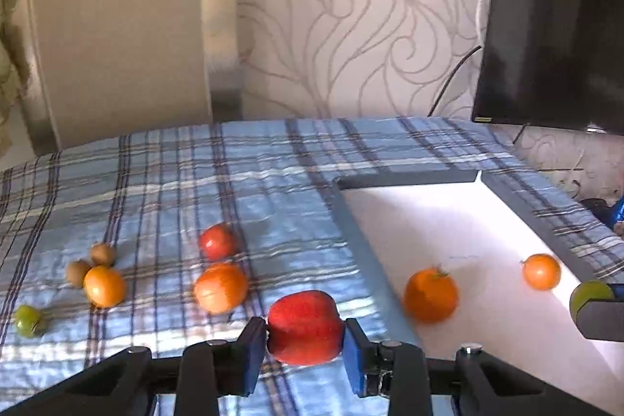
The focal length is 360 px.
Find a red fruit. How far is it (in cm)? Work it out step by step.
Position in the image: (303, 322)
Opposite edges: (305, 291), (305, 365)
Size in the image = 365 - 291 = 74 px
True size ≈ 3.0 cm
Depth = focal length · true size / size in the image = 360 · 3.0 / 74 = 14.6 cm
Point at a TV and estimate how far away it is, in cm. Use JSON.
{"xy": [578, 45], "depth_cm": 56.9}
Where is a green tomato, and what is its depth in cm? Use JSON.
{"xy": [28, 319], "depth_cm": 21.9}
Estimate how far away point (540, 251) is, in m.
0.28
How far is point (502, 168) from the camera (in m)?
0.46
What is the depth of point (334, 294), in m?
0.28
